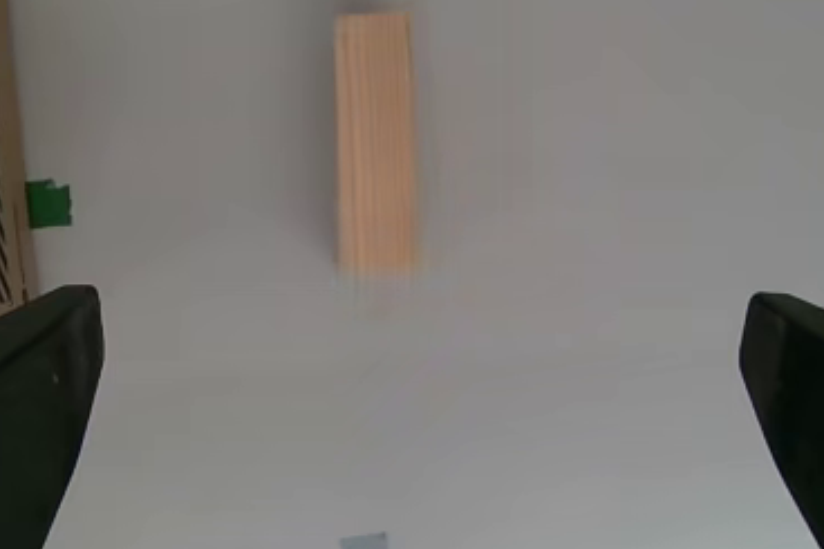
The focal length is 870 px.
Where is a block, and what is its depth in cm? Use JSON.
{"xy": [377, 142], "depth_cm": 40.4}
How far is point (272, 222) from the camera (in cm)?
46.4
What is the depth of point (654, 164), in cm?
46.3
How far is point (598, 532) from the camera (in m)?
0.45
